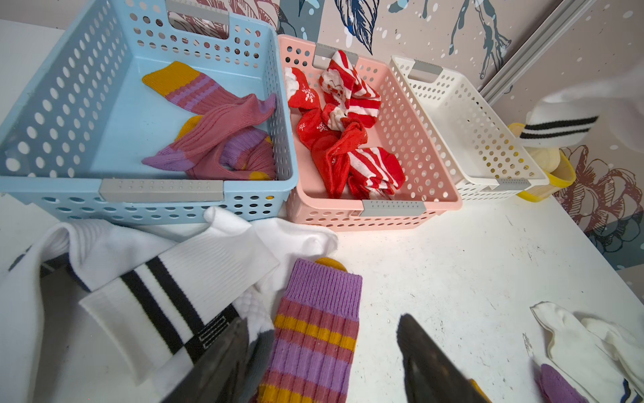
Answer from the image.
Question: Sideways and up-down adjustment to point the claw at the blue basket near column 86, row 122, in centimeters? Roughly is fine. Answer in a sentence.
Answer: Before approaching the blue basket near column 86, row 122, the arm must first move 24 centimeters to the left and 5 centimeters up.

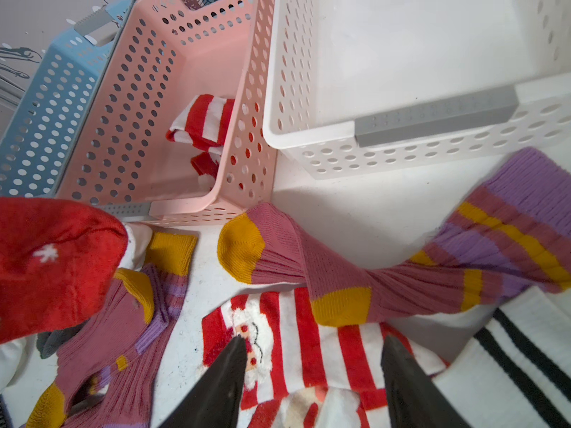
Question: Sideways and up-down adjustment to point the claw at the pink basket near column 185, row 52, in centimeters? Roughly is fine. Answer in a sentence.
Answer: Before approaching the pink basket near column 185, row 52, the arm must first move 20 centimeters to the left and 13 centimeters up.

